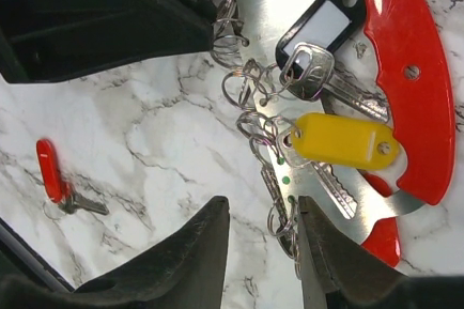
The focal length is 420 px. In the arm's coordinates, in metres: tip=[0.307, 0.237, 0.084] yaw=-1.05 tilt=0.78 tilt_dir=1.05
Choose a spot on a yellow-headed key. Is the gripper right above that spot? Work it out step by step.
Yellow-headed key: at (331, 139)
Spot straight below the gripper: (326, 163)
Gap right in the picture ~ 0.007 m
Gap up in the picture ~ 0.014 m
Picture right, in the arm's axes = (cos(yaw), sin(yaw)) = (cos(-1.05), sin(-1.05)) = (0.498, -0.867)
Picture up, in the arm's axes = (-sin(yaw), cos(yaw)) = (0.867, 0.498)
Move = gap right * picture right + gap up * picture up = 0.007 * (0.498, -0.867) + 0.014 * (0.867, 0.498) = (0.016, 0.001) m
New position = tip + move = (0.307, 0.237) + (0.016, 0.001) = (0.323, 0.238) m
Distance to move = sqrt(0.016**2 + 0.001**2) = 0.016 m
Lined up (within 0.02 m)? 0.016 < 0.02, so yes
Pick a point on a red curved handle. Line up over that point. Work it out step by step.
Red curved handle: at (400, 29)
Spot straight below the gripper: (326, 163)
Gap right in the picture ~ 0.034 m
Gap up in the picture ~ 0.062 m
Picture right, in the arm's axes = (cos(yaw), sin(yaw)) = (cos(-1.05), sin(-1.05)) = (0.498, -0.867)
Picture up, in the arm's axes = (-sin(yaw), cos(yaw)) = (0.867, 0.498)
Move = gap right * picture right + gap up * picture up = 0.034 * (0.498, -0.867) + 0.062 * (0.867, 0.498) = (0.071, 0.001) m
New position = tip + move = (0.307, 0.237) + (0.071, 0.001) = (0.378, 0.238) m
Distance to move = sqrt(0.071**2 + 0.001**2) = 0.071 m
Lined up already (within 0.02 m)? 0.071 >= 0.02, so no
